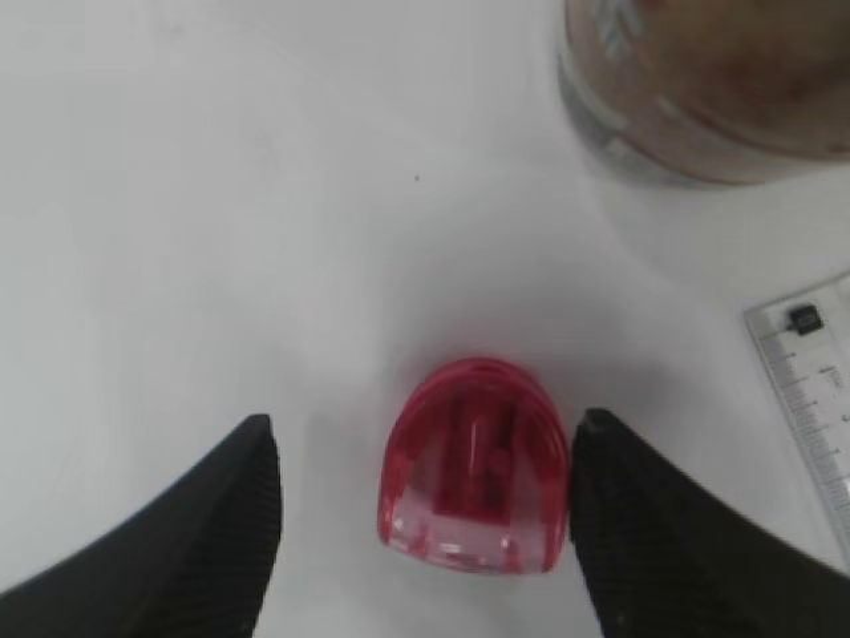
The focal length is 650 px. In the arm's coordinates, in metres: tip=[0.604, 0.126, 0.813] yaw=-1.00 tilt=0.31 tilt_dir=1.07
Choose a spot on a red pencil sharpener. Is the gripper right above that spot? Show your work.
Red pencil sharpener: at (476, 464)
Going straight down, the gripper lands at: (424, 422)
Gap right in the image ≈ 0.010 m
Gap up in the image ≈ -0.007 m
Image right, in the arm's axes = (cos(yaw), sin(yaw)) = (cos(-1.00), sin(-1.00)) = (0.540, -0.841)
Image up, in the arm's axes = (-sin(yaw), cos(yaw)) = (0.841, 0.540)
Move = gap right · image right + gap up · image up = 0.010 · (0.540, -0.841) + (-0.007) · (0.841, 0.540) = (0.000, -0.012) m
Target = tip + move = (0.604, 0.126) + (0.000, -0.012) = (0.604, 0.114) m
Distance to move = √(0.000² + (-0.012)²) = 0.012 m
Lined up (within 0.02 m)? 0.012 < 0.02, so yes
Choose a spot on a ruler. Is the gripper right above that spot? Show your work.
Ruler: at (801, 331)
Going straight down, the gripper lands at: (424, 422)
Gap right in the image ≈ 0.073 m
Gap up in the image ≈ 0.016 m
Image right, in the arm's axes = (cos(yaw), sin(yaw)) = (cos(-1.00), sin(-1.00)) = (0.540, -0.841)
Image up, in the arm's axes = (-sin(yaw), cos(yaw)) = (0.841, 0.540)
Move = gap right · image right + gap up · image up = 0.073 · (0.540, -0.841) + 0.016 · (0.841, 0.540) = (0.053, -0.053) m
Target = tip + move = (0.604, 0.126) + (0.053, -0.053) = (0.657, 0.073) m
Distance to move = √(0.053² + (-0.053)²) = 0.075 m
Lined up (within 0.02 m)? 0.075 ≥ 0.02, so no
